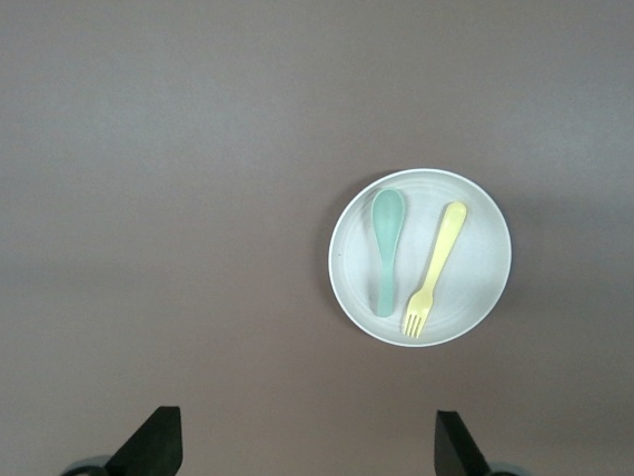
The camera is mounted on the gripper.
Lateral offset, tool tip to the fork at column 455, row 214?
For the fork: 14.0 cm to the right.
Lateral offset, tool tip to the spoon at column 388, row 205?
For the spoon at column 388, row 205: 6.6 cm to the right.
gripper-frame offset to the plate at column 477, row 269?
The TCP reaches the plate at column 477, row 269 after a tool-frame translation of 17.1 cm to the right, 3.6 cm up and 33.2 cm forward.
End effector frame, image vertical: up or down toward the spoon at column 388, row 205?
It's up.
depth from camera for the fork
I'd say 47.1 cm.
